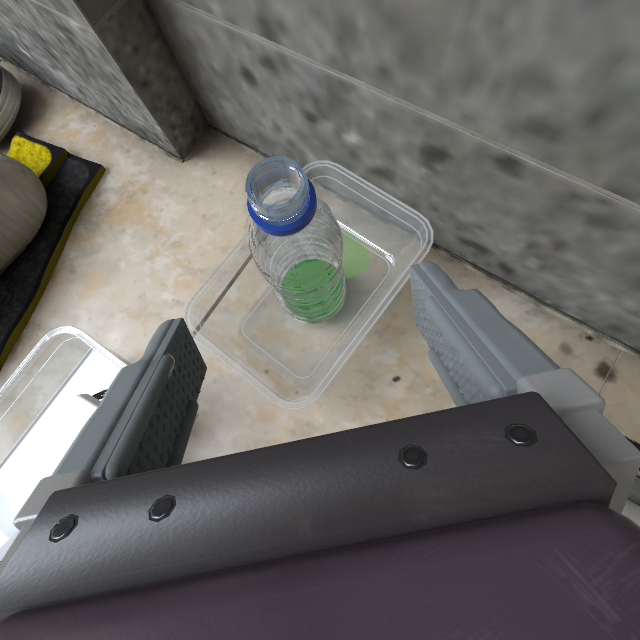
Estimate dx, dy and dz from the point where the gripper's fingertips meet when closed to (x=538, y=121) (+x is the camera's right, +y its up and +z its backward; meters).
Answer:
(0.108, 0.091, -0.010)

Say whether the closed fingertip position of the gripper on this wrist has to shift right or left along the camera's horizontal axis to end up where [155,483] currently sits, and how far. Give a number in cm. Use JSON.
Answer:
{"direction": "left", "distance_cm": 2.3}

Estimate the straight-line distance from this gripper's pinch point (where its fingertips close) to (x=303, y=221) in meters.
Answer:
0.045

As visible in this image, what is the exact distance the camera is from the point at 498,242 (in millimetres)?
255

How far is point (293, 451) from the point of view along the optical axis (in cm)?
6.5

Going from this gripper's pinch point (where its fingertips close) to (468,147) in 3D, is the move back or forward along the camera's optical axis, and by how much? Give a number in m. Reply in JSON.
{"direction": "forward", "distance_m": 0.045}

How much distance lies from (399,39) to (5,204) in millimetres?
340

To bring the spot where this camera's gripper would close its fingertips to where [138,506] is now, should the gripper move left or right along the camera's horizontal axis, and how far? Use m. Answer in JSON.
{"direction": "left", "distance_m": 0.024}

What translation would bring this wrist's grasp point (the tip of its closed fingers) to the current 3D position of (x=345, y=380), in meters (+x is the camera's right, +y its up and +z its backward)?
(0.028, -0.049, -0.136)

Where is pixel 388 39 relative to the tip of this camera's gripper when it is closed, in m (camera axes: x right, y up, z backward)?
(0.041, 0.134, -0.018)

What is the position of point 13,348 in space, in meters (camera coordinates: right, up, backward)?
(-0.278, -0.026, -0.324)

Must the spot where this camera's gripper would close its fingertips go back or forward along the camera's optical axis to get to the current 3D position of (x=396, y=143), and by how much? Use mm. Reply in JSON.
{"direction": "forward", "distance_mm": 75}

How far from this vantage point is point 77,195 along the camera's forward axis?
34.9 centimetres

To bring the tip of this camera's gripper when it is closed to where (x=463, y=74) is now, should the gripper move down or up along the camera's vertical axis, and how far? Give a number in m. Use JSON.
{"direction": "up", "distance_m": 0.113}

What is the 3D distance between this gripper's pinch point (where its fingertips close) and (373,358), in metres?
0.151

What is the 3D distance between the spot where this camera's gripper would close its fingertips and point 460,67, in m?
0.136

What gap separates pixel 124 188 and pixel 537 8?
355mm

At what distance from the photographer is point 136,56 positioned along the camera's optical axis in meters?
0.265

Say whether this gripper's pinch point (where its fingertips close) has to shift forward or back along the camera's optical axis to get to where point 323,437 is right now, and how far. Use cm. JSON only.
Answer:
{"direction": "back", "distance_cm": 8.7}

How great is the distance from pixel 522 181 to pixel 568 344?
152 millimetres
